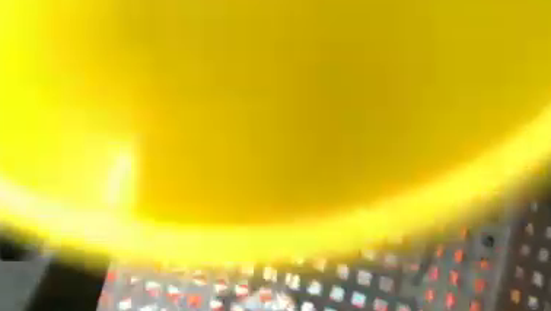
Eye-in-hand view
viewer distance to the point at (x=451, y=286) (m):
0.224
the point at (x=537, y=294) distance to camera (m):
0.205
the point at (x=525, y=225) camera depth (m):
0.217
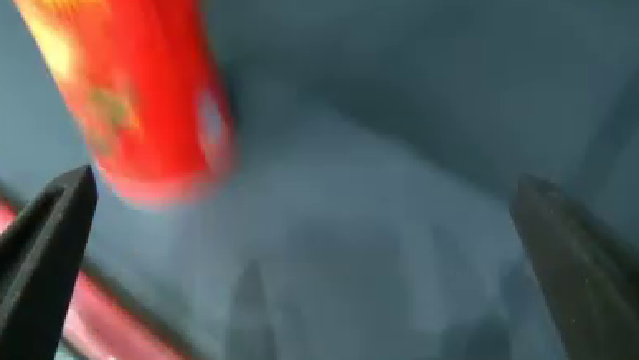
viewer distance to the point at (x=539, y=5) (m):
0.325
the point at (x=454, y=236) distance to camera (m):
0.241
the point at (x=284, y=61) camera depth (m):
0.300
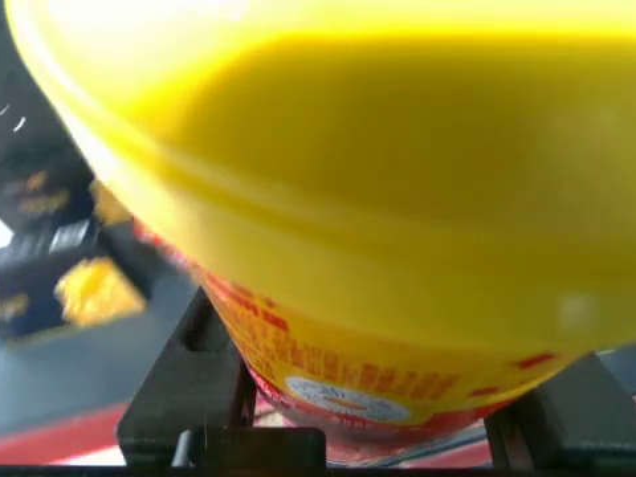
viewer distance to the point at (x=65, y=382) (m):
0.393
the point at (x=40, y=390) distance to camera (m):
0.391
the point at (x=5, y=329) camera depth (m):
0.411
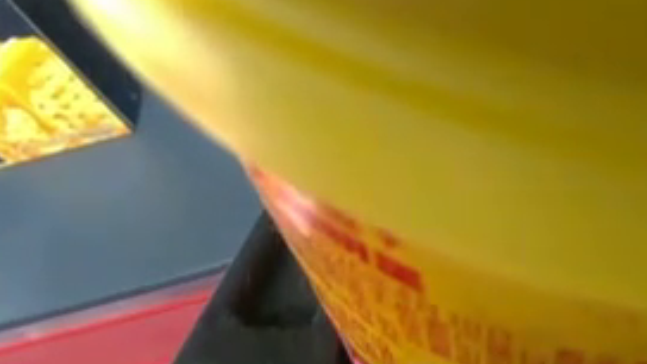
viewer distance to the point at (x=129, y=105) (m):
0.416
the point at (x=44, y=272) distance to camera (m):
0.392
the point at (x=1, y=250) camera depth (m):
0.406
